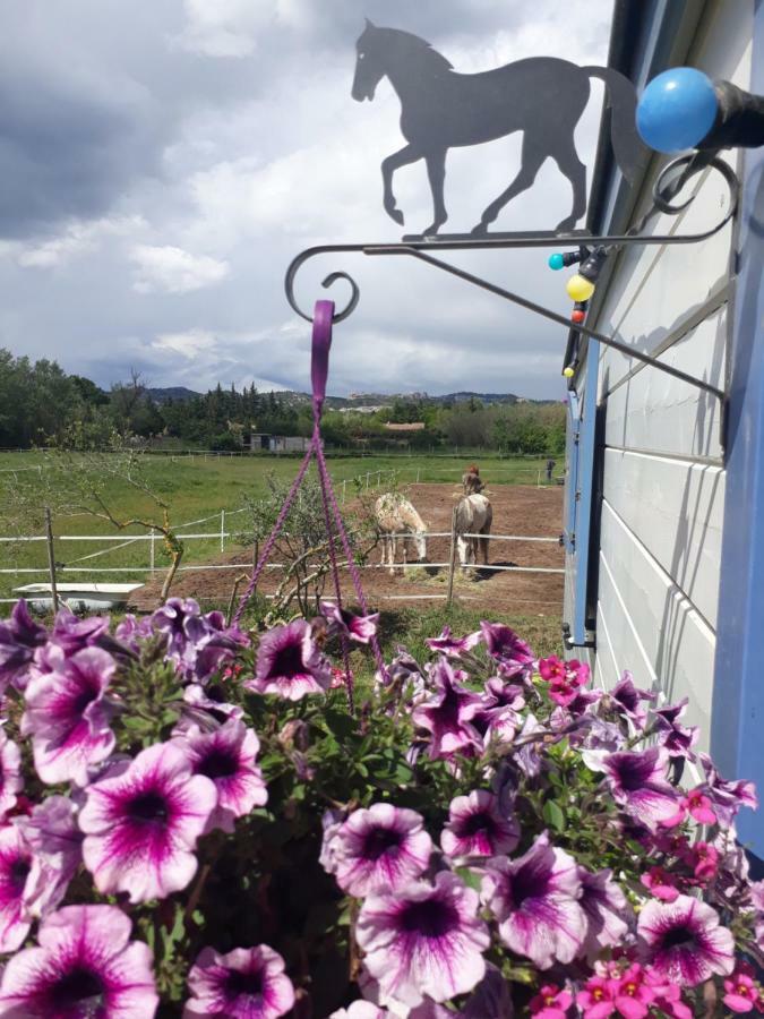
please estimate depth for the metal bracket at (549, 240)
Round it.
Answer: ~0.78 m
How long is the metal bracket at (549, 240) in reality? Round it.
Answer: ~0.40 m
Range to the horse silhouette sign at (490, 116)? Round it.
Answer: ~0.85 m
Using depth, how far is the horse silhouette sign at (490, 116) from the metal bracket at (549, 240)? Round it.
Answer: ~0.17 m
What is the length of the horse silhouette sign at (490, 116) at its widest or tallest, whichever is longer? Round it.
Answer: ~0.30 m
